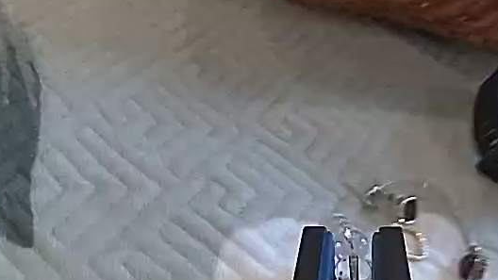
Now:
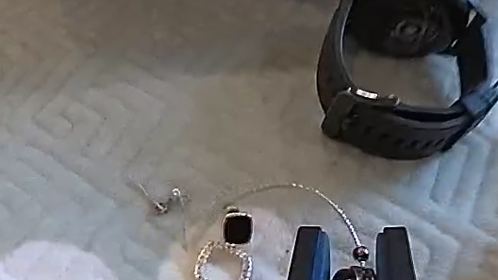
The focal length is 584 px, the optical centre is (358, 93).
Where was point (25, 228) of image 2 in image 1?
[272, 206]
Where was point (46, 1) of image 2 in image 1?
[251, 24]
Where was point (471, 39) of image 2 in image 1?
out of view
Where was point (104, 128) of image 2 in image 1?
[322, 138]
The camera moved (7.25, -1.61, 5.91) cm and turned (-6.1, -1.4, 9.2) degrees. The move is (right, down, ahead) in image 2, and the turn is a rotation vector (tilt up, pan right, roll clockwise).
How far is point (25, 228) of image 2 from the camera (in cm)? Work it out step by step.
In image 1: (272, 206)
Lens distortion: too large to triangulate
Depth by eye ≈ 14.0 cm
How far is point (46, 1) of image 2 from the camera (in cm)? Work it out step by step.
In image 1: (251, 24)
Lens distortion: too large to triangulate
Depth by eye ≈ 20.4 cm
